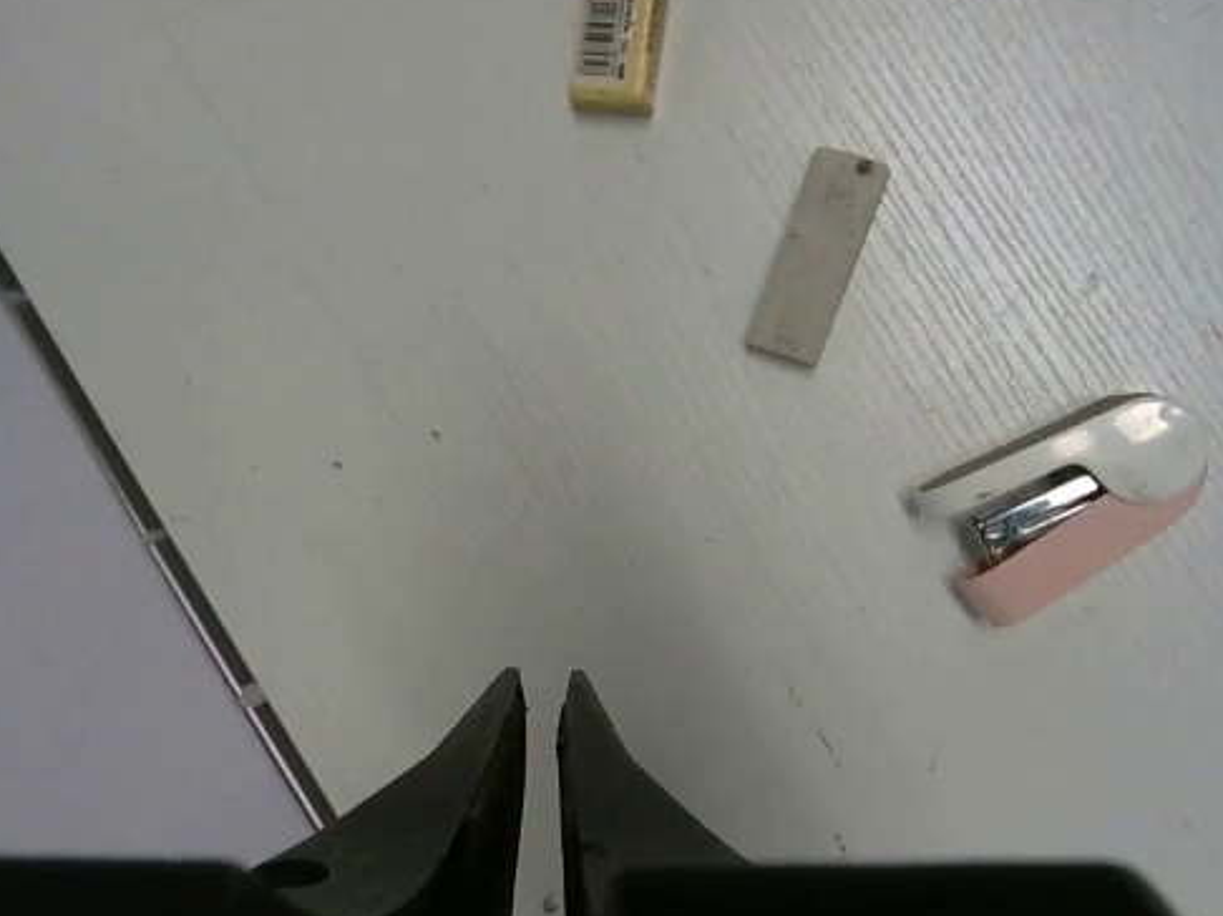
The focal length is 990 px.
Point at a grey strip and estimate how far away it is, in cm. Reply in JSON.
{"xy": [816, 257], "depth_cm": 26.2}
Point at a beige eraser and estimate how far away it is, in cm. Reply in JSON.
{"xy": [622, 39], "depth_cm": 26.4}
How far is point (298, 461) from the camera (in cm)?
32.0
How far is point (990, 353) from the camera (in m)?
0.265
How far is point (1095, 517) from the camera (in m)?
0.243
